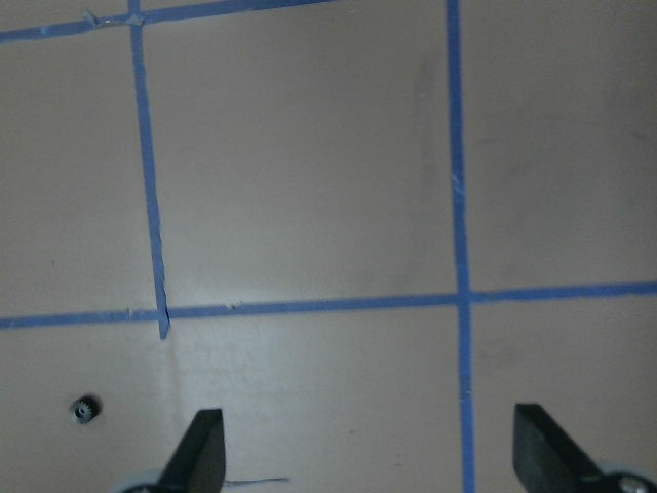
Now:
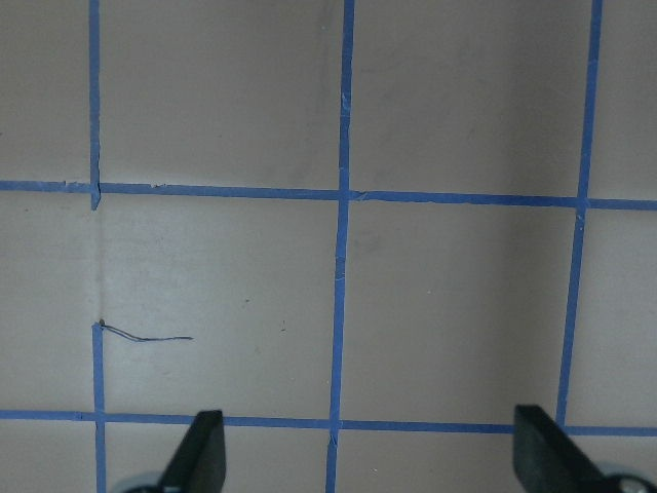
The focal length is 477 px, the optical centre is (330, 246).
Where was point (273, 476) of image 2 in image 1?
out of view
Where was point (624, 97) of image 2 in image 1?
out of view
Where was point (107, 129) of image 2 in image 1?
[170, 245]
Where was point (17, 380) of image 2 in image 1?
out of view
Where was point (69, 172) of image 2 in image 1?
[132, 299]
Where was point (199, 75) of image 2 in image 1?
[272, 170]
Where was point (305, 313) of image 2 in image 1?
[425, 444]
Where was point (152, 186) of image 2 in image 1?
[228, 306]
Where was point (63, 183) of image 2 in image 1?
[126, 312]
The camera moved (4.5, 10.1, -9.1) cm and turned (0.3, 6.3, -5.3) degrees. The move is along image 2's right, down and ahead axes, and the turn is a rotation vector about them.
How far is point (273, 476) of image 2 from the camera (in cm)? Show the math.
In image 1: out of view, so can't triangulate
Depth by eye ~ 51.0 cm
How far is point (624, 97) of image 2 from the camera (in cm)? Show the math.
In image 1: out of view, so can't triangulate
Depth by eye ~ 46.4 cm
